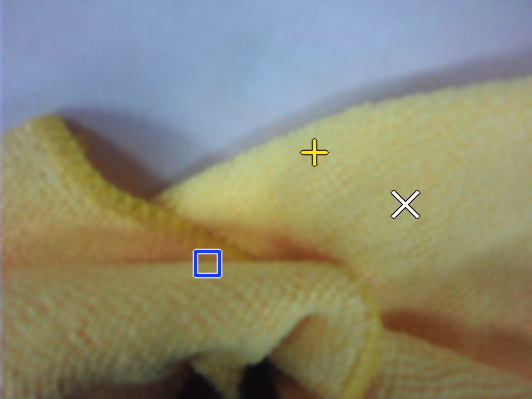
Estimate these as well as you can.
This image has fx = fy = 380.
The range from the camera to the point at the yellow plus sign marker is 3.3 inches.
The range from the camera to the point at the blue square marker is 3.2 inches.
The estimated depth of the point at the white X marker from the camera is 3.4 inches.
